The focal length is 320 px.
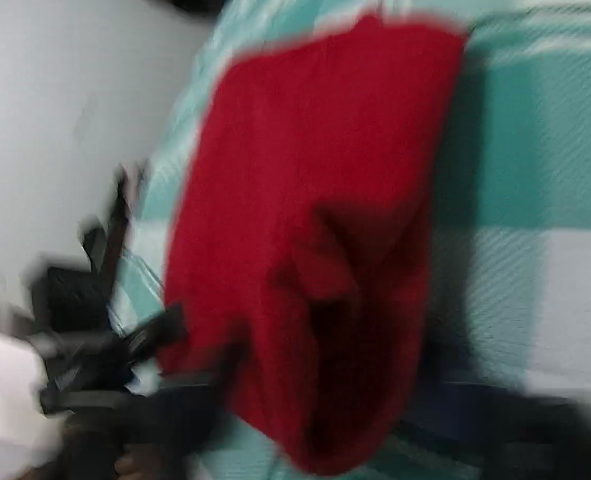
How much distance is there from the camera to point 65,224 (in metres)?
1.57

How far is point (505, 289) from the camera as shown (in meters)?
0.07

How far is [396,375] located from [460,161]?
0.225 feet

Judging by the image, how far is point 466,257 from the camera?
0.08m

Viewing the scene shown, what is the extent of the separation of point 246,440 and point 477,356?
0.12 meters

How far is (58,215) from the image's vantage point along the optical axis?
60.89 inches

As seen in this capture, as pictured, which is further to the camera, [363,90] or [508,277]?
[363,90]

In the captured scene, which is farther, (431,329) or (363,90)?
(363,90)

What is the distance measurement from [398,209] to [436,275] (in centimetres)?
2.3

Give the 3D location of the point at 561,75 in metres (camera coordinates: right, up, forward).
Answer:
(0.081, 0.051, 0.064)

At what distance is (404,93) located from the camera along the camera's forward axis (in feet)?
0.32

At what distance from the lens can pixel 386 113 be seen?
3.95 inches

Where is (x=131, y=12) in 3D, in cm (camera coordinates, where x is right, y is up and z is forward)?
(-122.1, 157.8, 163.9)

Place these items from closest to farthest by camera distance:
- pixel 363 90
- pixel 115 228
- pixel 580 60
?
pixel 580 60, pixel 363 90, pixel 115 228

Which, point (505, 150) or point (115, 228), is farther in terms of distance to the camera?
point (115, 228)

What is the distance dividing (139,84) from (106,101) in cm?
25.1

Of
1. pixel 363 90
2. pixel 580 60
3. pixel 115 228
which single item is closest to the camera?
pixel 580 60

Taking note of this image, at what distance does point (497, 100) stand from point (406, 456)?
119 mm

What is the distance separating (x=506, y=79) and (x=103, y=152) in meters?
2.11

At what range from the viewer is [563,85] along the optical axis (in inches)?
2.49

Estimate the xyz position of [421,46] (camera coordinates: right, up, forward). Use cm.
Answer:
(4.5, 7.2, 9.7)

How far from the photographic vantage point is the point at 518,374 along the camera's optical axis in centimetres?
6.1

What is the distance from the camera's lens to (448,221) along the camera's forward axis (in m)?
0.09
